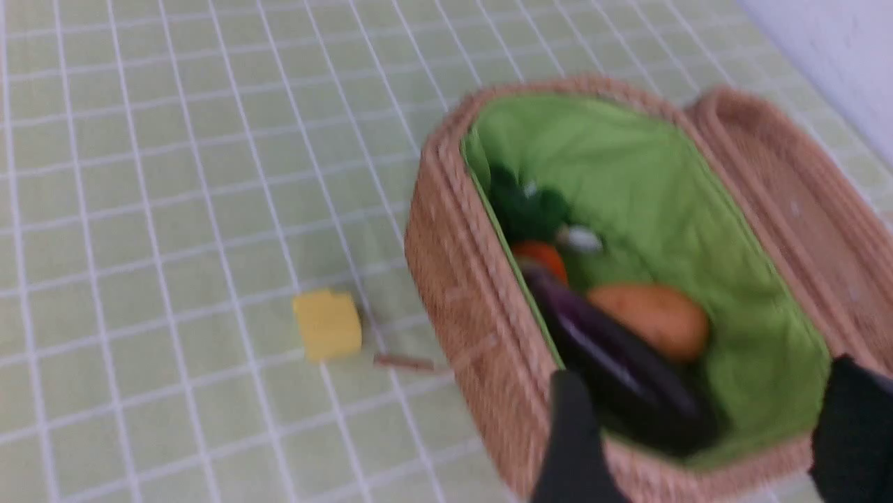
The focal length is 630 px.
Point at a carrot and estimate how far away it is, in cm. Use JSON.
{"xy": [534, 250], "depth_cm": 40.3}
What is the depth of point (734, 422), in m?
0.341
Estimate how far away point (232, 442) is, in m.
0.375
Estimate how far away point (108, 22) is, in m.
0.537
